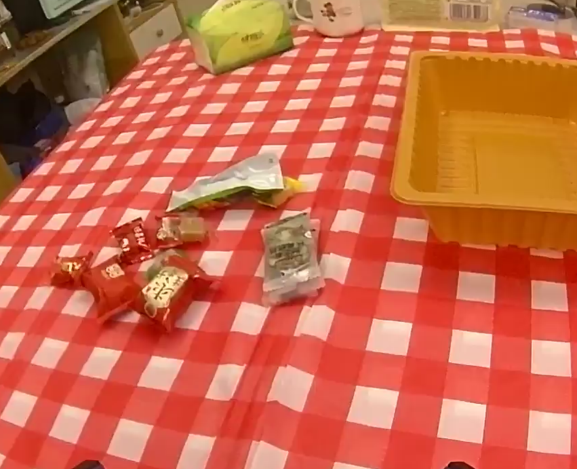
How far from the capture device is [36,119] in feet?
4.350

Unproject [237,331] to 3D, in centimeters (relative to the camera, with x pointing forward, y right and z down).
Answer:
(36.6, -3.7, 7.1)

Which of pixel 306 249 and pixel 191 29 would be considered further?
pixel 191 29

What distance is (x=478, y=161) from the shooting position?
0.471 metres

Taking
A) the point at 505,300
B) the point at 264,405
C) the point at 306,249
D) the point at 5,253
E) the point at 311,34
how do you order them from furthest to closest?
the point at 311,34 > the point at 5,253 > the point at 306,249 > the point at 505,300 > the point at 264,405

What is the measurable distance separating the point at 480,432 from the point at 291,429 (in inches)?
4.61

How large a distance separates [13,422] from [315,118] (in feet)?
1.459

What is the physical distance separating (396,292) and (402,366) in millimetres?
65

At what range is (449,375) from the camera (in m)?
0.309

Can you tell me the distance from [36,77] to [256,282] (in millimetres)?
1422

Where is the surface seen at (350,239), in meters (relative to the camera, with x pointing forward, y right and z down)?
(0.418, 0.051, 0.003)

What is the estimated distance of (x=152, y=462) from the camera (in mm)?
297

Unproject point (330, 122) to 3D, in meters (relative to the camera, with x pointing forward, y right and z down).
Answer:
(0.570, 0.047, -0.128)

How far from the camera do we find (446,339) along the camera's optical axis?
1.084 ft

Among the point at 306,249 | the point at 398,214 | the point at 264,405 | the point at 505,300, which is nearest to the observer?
the point at 264,405

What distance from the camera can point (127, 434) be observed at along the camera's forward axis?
31.7 centimetres

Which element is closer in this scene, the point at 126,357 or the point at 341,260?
the point at 126,357

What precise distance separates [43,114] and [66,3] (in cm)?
33.9

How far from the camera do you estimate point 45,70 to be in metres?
1.474

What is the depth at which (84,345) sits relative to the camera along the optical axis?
387 mm

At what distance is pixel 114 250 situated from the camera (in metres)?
0.472

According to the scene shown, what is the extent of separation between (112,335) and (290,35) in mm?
558

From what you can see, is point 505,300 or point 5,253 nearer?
point 505,300
